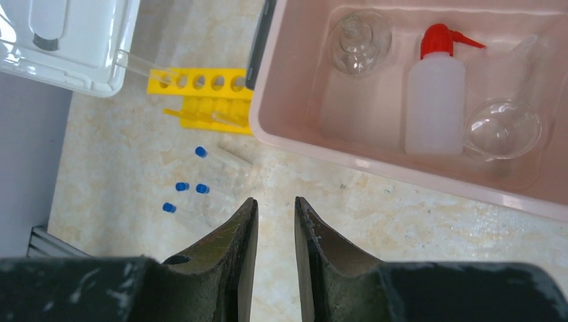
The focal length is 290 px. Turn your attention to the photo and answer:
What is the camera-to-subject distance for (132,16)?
44.0 cm

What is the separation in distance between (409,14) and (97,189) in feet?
2.12

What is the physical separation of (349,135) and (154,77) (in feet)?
0.97

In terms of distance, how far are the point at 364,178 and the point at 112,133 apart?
0.51 meters

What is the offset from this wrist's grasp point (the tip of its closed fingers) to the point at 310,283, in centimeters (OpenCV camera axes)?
(1.2, 1.5, -6.3)

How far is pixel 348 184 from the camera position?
0.40 metres

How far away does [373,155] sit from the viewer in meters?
0.36

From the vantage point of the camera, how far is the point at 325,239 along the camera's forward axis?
3.61 inches

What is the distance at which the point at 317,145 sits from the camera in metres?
0.26

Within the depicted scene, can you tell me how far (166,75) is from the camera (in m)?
0.42

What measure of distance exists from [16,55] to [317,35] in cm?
43.4

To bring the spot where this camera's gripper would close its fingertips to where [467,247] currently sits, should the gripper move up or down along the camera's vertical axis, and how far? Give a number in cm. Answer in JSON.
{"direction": "down", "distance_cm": 7.9}

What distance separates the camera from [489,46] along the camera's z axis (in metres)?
0.33

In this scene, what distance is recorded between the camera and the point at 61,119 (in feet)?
2.25

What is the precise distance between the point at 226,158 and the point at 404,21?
12.55 inches

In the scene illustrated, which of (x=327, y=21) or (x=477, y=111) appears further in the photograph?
(x=327, y=21)

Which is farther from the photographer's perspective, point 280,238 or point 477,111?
point 280,238

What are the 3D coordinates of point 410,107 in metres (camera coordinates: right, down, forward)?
(0.144, -0.063, 0.327)

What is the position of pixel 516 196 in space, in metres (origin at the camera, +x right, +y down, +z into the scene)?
(0.163, 0.024, 0.201)

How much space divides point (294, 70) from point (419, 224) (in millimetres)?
241

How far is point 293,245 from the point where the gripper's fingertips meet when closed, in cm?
29.2

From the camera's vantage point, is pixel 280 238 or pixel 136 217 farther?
pixel 136 217

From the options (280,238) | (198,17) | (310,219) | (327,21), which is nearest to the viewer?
(310,219)

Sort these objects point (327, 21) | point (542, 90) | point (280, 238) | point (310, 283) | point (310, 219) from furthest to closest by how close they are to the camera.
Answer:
point (280, 238), point (327, 21), point (542, 90), point (310, 219), point (310, 283)

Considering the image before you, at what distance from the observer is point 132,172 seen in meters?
0.56

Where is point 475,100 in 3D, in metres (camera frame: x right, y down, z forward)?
(0.225, -0.073, 0.337)

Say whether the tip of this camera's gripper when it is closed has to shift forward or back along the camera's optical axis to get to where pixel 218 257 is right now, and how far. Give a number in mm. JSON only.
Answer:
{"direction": "back", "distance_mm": 74}
